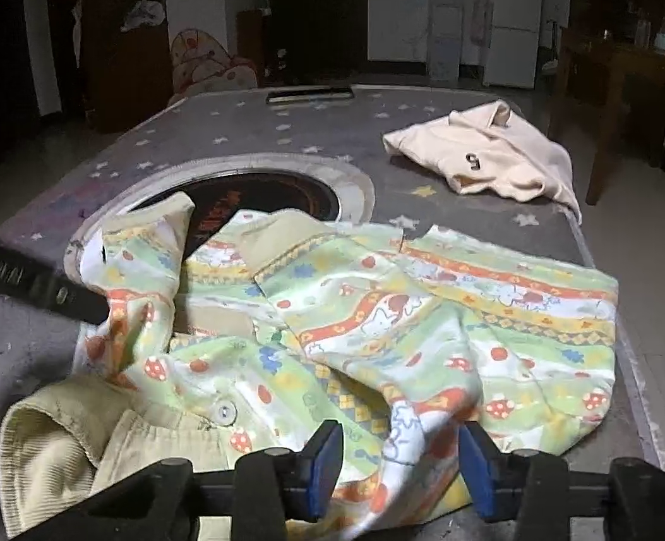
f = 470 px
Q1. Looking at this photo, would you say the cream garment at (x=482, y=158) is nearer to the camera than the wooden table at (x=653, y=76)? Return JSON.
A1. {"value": true}

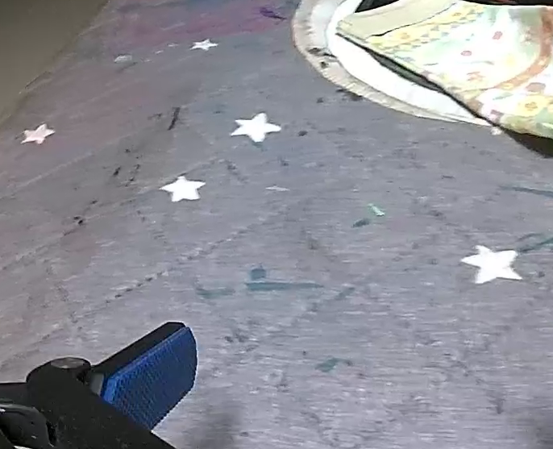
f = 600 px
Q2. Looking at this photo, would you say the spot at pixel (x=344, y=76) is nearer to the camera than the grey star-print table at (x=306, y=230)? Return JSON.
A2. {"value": false}

